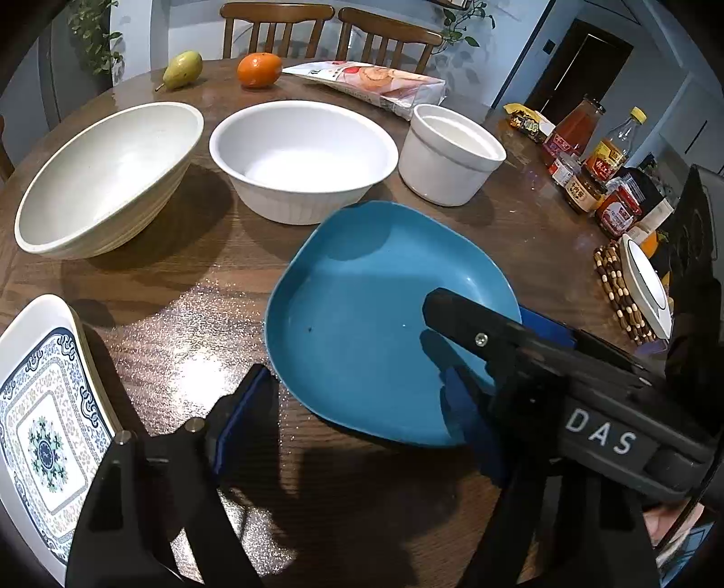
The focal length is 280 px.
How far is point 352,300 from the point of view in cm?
15.1

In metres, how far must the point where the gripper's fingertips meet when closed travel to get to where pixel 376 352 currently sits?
0.013

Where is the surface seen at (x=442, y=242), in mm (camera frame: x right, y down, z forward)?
(51, -34, 171)

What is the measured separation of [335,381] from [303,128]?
0.181 meters

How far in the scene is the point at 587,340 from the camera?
4.57 inches

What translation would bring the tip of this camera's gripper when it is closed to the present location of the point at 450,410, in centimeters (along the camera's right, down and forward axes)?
(4.6, 2.5, 0.1)

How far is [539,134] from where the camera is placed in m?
0.450

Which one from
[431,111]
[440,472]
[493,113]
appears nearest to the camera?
[440,472]

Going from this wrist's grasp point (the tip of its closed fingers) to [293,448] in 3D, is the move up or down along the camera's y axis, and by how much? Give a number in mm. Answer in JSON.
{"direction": "down", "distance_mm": 33}

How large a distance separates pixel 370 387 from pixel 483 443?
0.066 m

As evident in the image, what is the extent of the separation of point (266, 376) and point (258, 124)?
171mm

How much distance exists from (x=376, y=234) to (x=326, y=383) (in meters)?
0.094

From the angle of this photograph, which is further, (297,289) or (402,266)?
(402,266)

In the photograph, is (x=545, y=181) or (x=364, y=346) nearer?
(x=364, y=346)

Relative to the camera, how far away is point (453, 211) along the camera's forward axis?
22.3cm

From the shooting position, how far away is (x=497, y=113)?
512mm

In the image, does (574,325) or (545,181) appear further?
(545,181)

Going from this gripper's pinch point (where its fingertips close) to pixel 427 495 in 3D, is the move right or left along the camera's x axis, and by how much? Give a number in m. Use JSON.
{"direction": "right", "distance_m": 0.032}

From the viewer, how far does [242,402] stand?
82mm

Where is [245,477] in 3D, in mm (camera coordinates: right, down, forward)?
(-52, 80, 94)

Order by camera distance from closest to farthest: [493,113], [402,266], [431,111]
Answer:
[402,266], [431,111], [493,113]

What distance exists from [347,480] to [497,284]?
0.478ft

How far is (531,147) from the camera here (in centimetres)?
44.2

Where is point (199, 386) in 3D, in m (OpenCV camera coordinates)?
(-0.077, 0.042, 0.109)

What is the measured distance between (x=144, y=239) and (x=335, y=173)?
0.475 feet

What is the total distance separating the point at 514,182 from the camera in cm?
30.2

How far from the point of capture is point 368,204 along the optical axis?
0.154 meters
